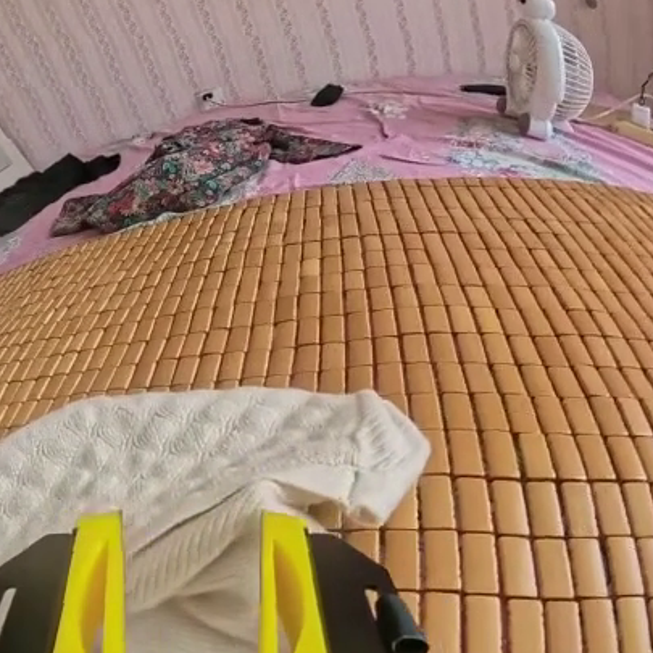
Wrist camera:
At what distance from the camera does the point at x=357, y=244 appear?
22.2 in
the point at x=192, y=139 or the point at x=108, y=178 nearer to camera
The point at x=192, y=139
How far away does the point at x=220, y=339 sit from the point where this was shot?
17.9 in
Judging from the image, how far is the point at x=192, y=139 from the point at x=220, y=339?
25.0 in
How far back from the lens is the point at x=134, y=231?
30.3 in
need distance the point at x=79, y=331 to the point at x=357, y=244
14.0 in
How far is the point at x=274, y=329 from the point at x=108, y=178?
40.3 in
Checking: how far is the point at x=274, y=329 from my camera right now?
18.1 in
